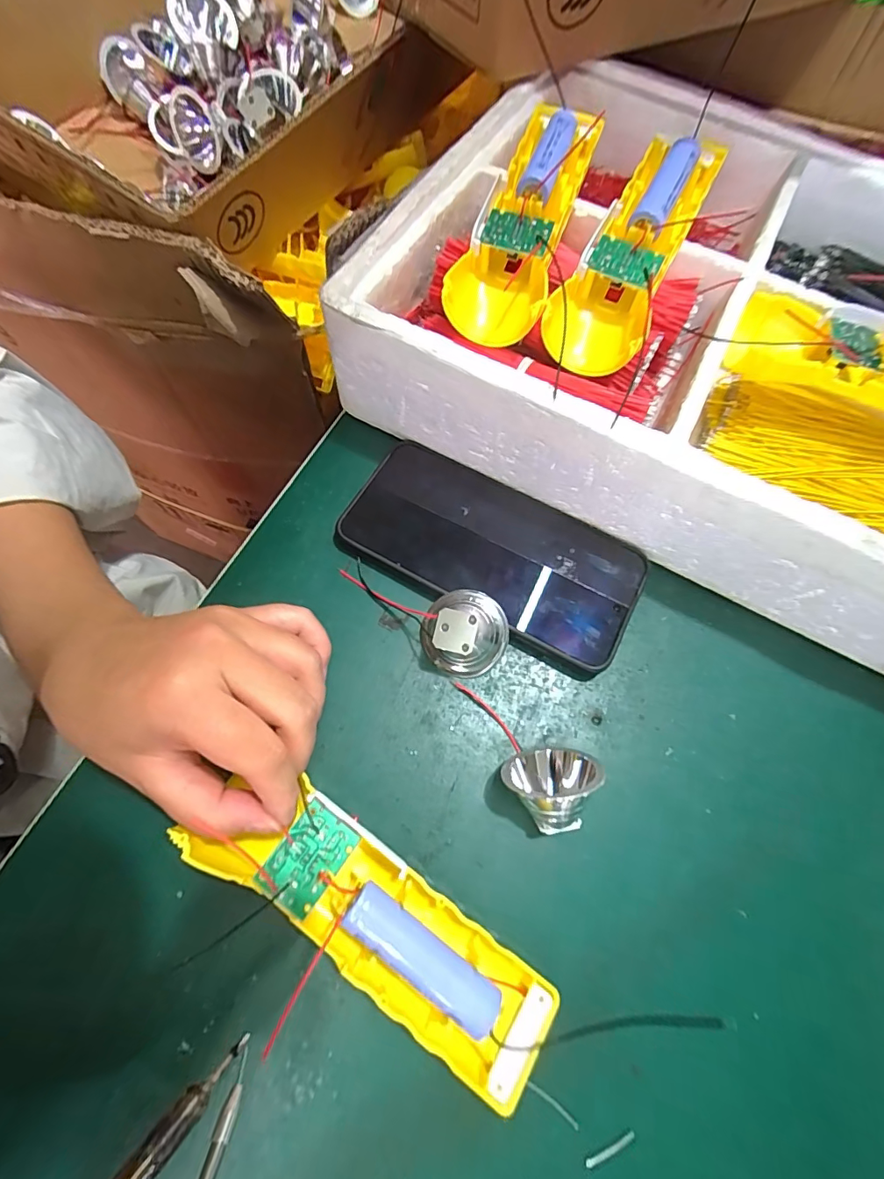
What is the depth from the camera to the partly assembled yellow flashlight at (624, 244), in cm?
26.8
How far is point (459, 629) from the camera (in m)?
0.234
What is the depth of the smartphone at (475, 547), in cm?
27.9
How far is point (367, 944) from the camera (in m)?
0.182
